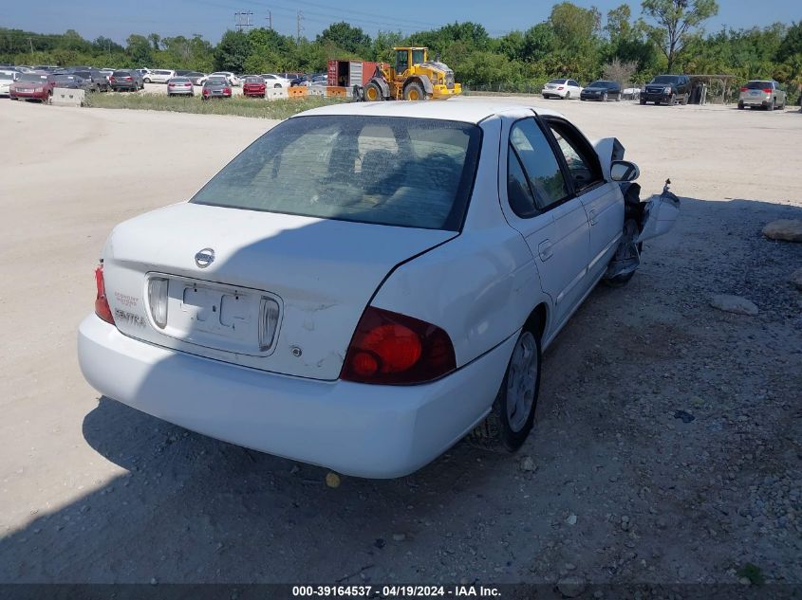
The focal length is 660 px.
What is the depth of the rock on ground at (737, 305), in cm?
523.4
